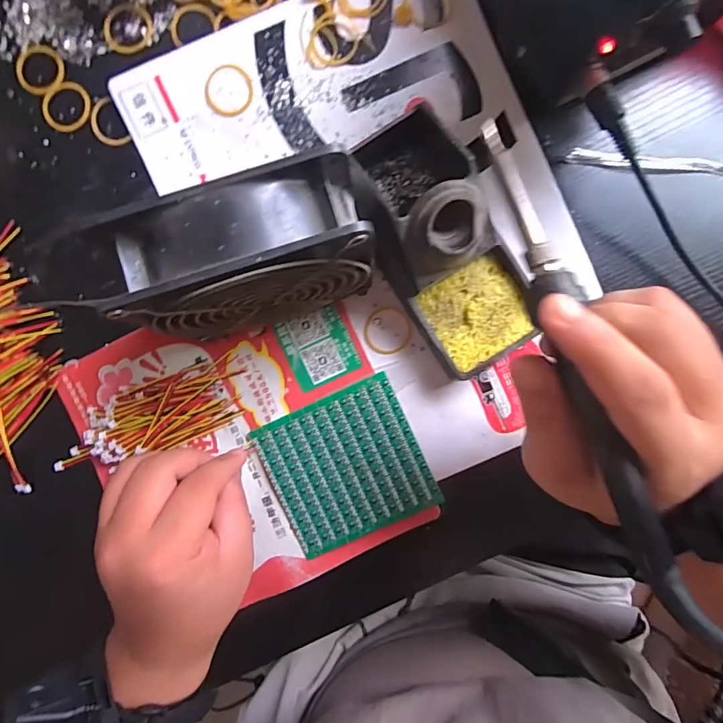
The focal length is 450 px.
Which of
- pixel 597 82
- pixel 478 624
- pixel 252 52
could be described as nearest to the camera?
pixel 597 82

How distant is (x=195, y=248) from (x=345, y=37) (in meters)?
0.206

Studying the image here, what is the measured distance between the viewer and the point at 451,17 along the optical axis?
0.297 meters

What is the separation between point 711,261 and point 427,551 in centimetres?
29.0

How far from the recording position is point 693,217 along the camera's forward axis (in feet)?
1.004

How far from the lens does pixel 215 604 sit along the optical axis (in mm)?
252

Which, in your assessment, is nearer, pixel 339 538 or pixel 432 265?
pixel 432 265

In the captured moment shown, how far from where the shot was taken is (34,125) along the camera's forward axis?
29.6cm

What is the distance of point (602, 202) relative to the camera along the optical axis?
308mm

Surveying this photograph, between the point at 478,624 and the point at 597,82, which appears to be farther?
the point at 478,624

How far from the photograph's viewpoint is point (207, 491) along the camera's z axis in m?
0.252

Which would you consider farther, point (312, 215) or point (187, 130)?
point (187, 130)

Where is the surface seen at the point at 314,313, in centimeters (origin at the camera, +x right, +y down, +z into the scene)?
(-3.1, -3.2, 30.1)

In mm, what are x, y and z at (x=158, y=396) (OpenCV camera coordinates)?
(-130, 23, 292)

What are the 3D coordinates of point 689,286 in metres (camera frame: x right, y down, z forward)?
(0.222, -0.051, 0.308)

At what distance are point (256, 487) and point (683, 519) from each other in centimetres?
23.9

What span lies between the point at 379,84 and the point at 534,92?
0.330ft

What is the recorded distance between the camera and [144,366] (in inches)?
11.66

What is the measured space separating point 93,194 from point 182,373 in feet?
0.427

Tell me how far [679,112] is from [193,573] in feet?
1.353

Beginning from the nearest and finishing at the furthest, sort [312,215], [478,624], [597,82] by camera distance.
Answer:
[312,215] < [597,82] < [478,624]

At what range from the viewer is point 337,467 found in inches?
11.80

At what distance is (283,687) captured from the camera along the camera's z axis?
0.422 m
